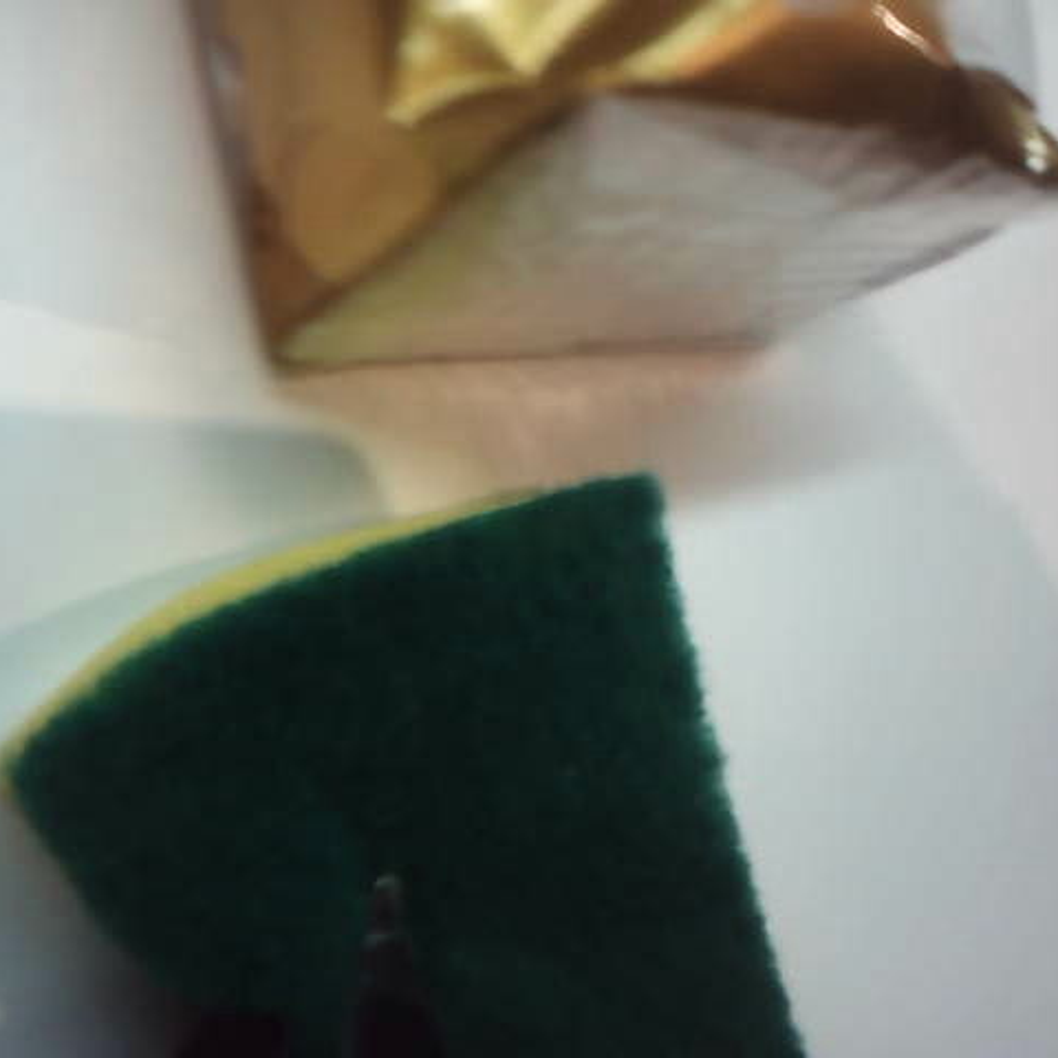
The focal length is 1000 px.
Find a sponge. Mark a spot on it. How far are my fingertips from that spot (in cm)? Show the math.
Where the fingertips would meet: pixel (333, 932), depth ≈ 9.5 cm
Sponge: pixel (448, 704), depth ≈ 9.4 cm
Forward = object depth - fingertip depth = 9.4 - 9.5 = -0.1 cm
Right of the fingertips ≈ 1.1 cm
Down from the fingertips ≈ -2.2 cm
Straight-line distance = sqrt(forward^2 + right^2 + down^2) = sqrt((-0.1)^2 + 1.1^2 + (-2.2)^2) = 2.5 cm
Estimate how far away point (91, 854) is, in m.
0.088
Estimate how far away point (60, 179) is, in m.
0.106
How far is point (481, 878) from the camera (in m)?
0.094
